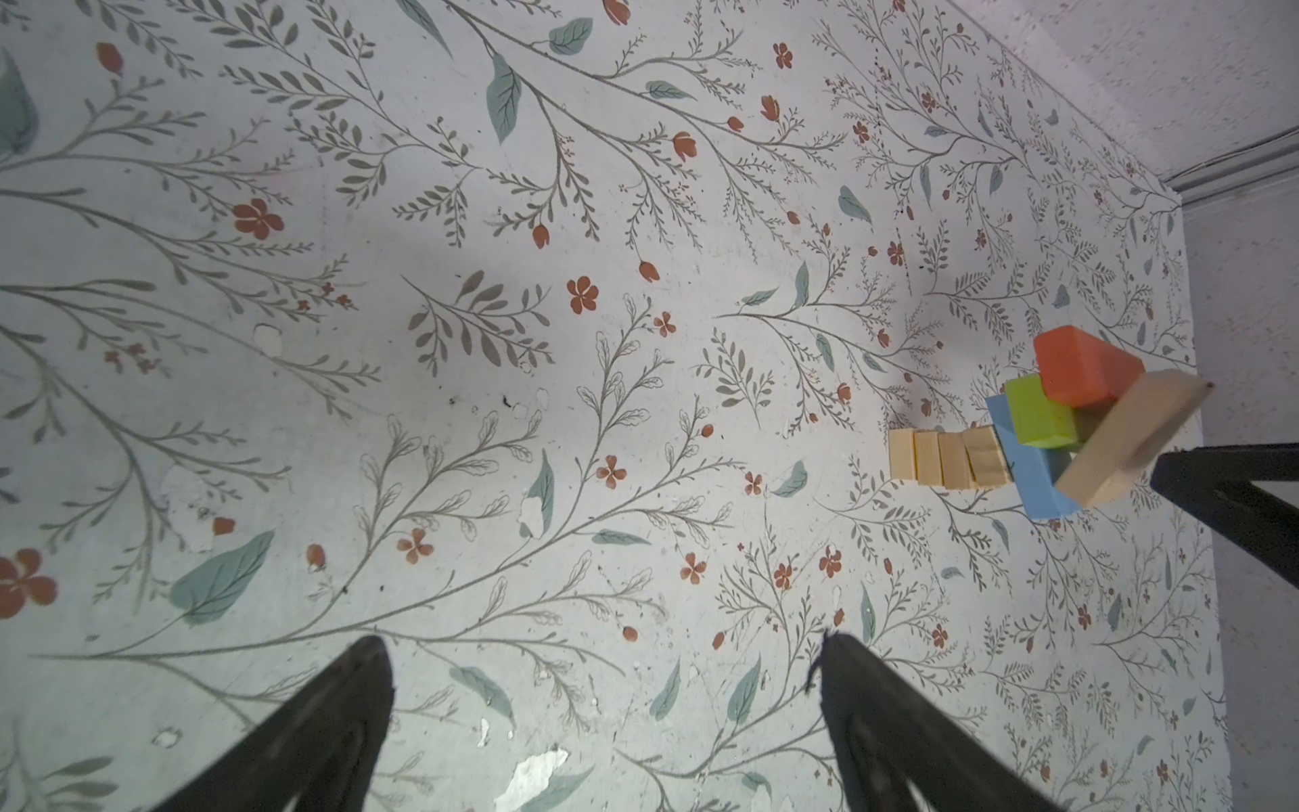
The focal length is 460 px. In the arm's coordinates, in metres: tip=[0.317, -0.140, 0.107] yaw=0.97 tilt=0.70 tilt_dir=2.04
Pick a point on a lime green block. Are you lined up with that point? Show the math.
Lime green block: at (1040, 421)
Where the gripper would land if lowered vertically: (511, 566)
Error right in the picture ≈ 0.226 m
Error up in the picture ≈ 0.057 m
Picture right, in the arm's axes = (cos(yaw), sin(yaw)) = (cos(0.97), sin(0.97)) = (0.565, 0.825)
Picture up, in the arm's axes = (-sin(yaw), cos(yaw)) = (-0.825, 0.565)
Move = error right × picture right + error up × picture up = 0.226 × (0.565, 0.825) + 0.057 × (-0.825, 0.565) = (0.081, 0.219) m
New position = tip + move = (0.317, -0.140) + (0.081, 0.219) = (0.398, 0.079) m
Length of the move = √(0.081² + 0.219²) = 0.233 m
Lined up (within 0.02 m)? 0.233 ≥ 0.02, so no
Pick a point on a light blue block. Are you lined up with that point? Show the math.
Light blue block: at (1040, 492)
Where the gripper would land if lowered vertically: (511, 566)
Error right in the picture ≈ 0.242 m
Error up in the picture ≈ 0.026 m
Picture right, in the arm's axes = (cos(yaw), sin(yaw)) = (cos(0.97), sin(0.97)) = (0.565, 0.825)
Picture up, in the arm's axes = (-sin(yaw), cos(yaw)) = (-0.825, 0.565)
Move = error right × picture right + error up × picture up = 0.242 × (0.565, 0.825) + 0.026 × (-0.825, 0.565) = (0.115, 0.214) m
New position = tip + move = (0.317, -0.140) + (0.115, 0.214) = (0.432, 0.074) m
Length of the move = √(0.115² + 0.214²) = 0.243 m
Lined up (within 0.02 m)? 0.243 ≥ 0.02, so no
